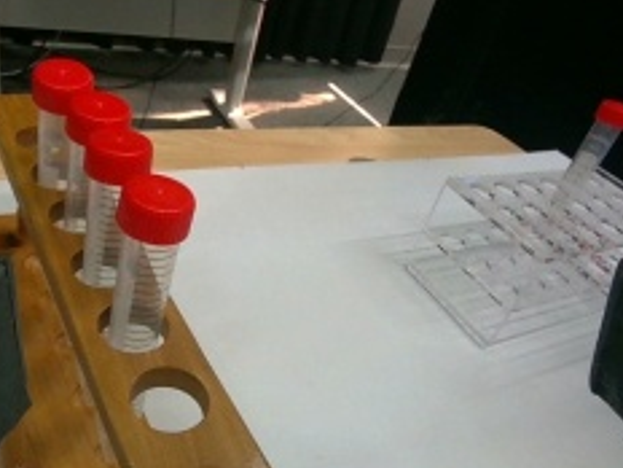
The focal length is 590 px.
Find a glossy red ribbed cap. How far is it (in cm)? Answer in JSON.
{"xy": [119, 149], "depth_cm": 17.6}
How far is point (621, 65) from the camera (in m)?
1.130
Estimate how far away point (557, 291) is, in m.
0.416
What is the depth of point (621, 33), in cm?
112.5
